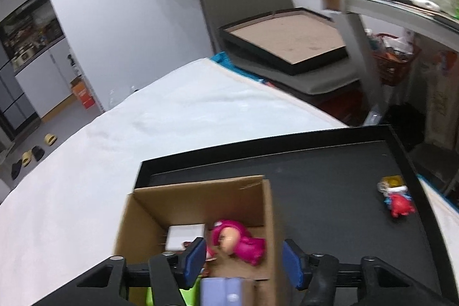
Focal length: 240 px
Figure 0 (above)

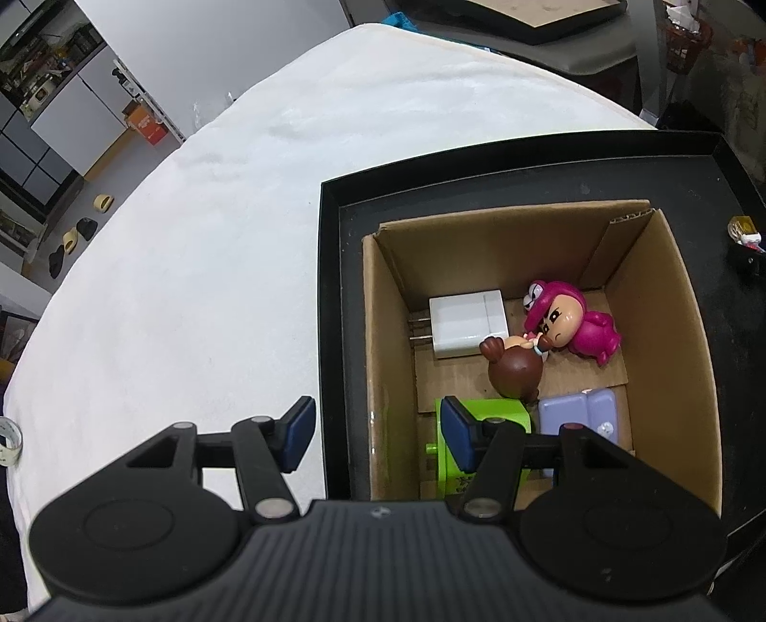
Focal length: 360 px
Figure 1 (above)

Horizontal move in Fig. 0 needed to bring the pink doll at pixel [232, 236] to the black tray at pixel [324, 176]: right.
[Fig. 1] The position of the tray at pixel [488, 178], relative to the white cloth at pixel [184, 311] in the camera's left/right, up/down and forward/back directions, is 28.2 centimetres to the right, 10.8 centimetres up and 5.3 centimetres back.
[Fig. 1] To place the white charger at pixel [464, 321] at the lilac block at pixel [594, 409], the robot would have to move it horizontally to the right in the image.
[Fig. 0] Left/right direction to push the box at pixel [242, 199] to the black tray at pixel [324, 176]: right.
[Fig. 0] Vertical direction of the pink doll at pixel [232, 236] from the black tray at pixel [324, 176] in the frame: down
